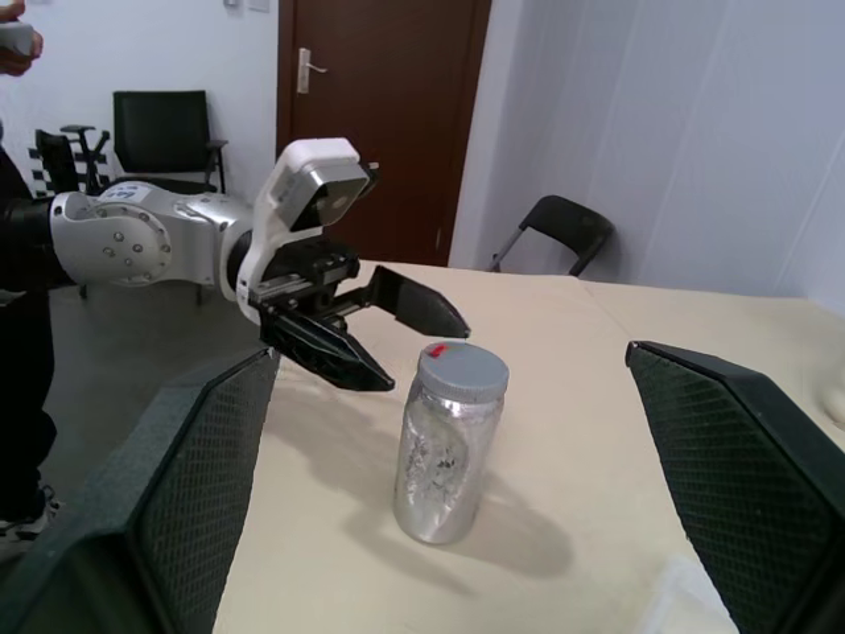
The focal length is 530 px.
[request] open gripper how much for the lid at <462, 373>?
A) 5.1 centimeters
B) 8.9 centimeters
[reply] A)
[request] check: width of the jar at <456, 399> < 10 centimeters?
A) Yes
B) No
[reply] A)
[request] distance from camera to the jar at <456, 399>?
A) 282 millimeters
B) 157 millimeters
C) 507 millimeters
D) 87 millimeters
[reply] A)
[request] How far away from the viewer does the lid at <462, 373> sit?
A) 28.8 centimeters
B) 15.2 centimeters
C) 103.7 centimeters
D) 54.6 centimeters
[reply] A)
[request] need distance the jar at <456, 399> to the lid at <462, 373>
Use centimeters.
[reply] 1.5 centimeters
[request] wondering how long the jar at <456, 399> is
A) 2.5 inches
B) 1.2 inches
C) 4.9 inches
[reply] C)
